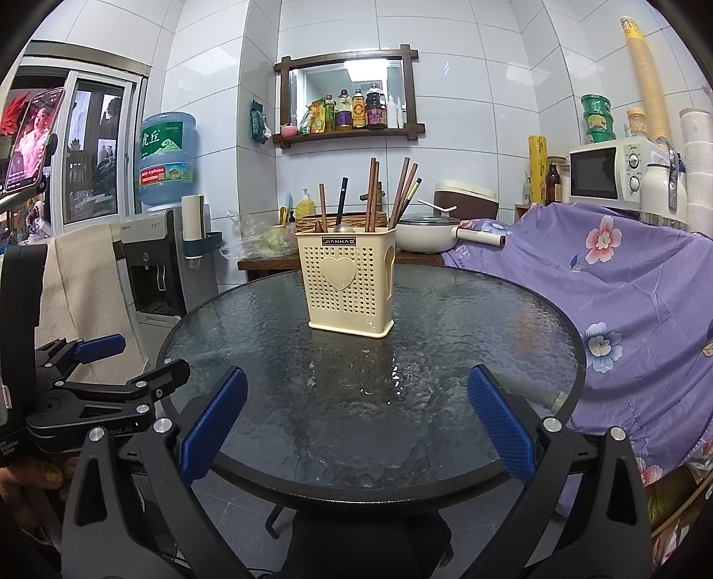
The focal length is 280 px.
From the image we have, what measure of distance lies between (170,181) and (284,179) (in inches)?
25.82

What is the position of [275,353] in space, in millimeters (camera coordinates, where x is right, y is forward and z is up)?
(-115, 374, -94)

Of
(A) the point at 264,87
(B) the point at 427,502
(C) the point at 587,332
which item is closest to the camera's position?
(B) the point at 427,502

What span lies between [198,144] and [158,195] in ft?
1.020

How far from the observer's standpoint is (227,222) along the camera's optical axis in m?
1.044

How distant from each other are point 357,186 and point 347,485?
133.8 centimetres

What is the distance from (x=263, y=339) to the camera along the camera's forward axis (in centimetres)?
41.7

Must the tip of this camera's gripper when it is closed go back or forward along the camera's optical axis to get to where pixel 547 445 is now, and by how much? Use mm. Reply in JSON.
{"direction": "back", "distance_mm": 73}

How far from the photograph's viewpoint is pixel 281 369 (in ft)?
1.106

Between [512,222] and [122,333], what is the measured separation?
1981 mm

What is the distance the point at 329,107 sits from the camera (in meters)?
1.144

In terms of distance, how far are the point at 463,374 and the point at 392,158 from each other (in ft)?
4.013

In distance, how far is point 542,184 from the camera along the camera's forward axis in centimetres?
101.0

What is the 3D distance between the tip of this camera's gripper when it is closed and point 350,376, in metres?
0.203

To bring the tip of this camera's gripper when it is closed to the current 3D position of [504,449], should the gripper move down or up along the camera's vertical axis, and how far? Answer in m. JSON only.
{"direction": "down", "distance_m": 0.020}

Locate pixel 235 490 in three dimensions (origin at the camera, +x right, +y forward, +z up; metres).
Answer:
(-0.445, 0.738, -0.750)

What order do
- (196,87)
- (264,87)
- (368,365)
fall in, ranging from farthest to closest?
(264,87) > (196,87) > (368,365)

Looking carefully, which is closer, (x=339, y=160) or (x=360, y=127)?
(x=360, y=127)

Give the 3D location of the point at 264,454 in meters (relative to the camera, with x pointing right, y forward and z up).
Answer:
(-0.081, 0.201, -0.147)

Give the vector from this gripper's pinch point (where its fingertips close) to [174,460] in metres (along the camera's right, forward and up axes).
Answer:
(-0.054, -0.075, -0.014)

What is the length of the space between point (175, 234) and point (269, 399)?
0.860 meters

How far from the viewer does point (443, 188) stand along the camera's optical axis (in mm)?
1092

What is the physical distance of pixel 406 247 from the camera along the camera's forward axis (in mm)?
990

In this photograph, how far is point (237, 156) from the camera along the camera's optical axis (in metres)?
0.969

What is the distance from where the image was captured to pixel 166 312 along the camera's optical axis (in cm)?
91.8

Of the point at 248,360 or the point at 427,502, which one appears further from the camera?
the point at 248,360
